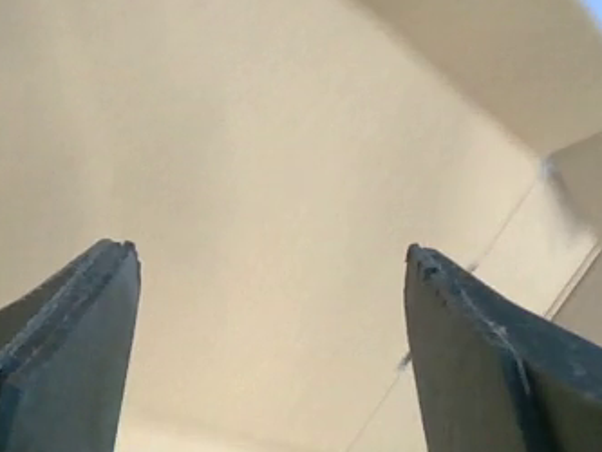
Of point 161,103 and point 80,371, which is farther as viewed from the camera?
point 161,103

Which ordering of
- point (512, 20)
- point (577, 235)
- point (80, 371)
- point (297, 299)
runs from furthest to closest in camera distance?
point (577, 235) → point (297, 299) → point (512, 20) → point (80, 371)

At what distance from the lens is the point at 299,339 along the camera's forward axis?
1.024ft

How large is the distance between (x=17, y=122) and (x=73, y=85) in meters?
0.02

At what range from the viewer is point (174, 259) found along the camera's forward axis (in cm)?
26.5

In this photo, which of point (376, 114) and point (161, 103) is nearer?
point (161, 103)

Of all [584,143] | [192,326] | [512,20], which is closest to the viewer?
[512,20]

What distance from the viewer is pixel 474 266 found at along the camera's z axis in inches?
14.07

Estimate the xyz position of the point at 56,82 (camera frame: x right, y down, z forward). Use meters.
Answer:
(-0.076, -0.045, 0.217)

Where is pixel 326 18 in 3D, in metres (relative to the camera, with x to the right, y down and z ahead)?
(0.009, -0.076, 0.256)

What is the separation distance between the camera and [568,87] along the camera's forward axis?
29.9cm

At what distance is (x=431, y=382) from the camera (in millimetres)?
129

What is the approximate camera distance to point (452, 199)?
332mm

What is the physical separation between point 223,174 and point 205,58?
0.04m

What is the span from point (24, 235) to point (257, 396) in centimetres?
12.3

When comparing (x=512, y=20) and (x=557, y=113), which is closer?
(x=512, y=20)

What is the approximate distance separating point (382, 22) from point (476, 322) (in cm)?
19.0

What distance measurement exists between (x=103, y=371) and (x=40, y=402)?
0.03 meters

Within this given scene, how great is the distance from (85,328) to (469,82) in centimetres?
23.2

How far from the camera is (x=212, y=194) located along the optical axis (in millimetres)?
263

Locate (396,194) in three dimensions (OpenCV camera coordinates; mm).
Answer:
(42, -14, 314)

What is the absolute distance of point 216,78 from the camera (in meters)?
0.24

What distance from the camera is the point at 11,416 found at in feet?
0.27
